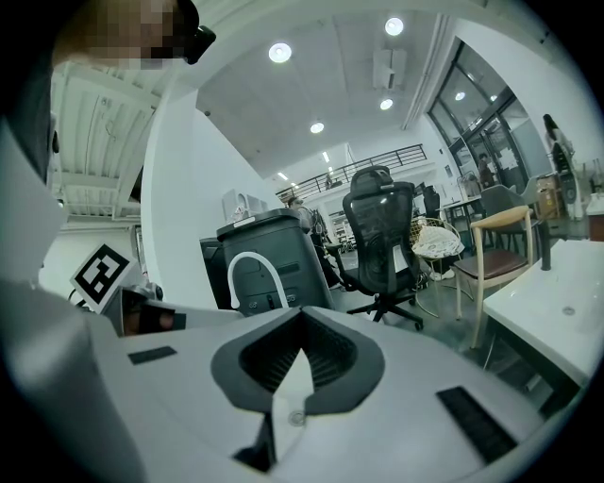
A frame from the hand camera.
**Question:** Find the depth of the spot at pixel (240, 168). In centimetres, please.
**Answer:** 271.2

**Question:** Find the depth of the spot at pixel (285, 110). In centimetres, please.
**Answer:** 392.7

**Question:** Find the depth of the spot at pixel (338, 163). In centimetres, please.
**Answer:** 569.9

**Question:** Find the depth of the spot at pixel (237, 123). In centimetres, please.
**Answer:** 395.3

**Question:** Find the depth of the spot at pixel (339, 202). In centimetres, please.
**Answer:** 533.4

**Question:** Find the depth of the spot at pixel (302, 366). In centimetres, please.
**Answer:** 32.4

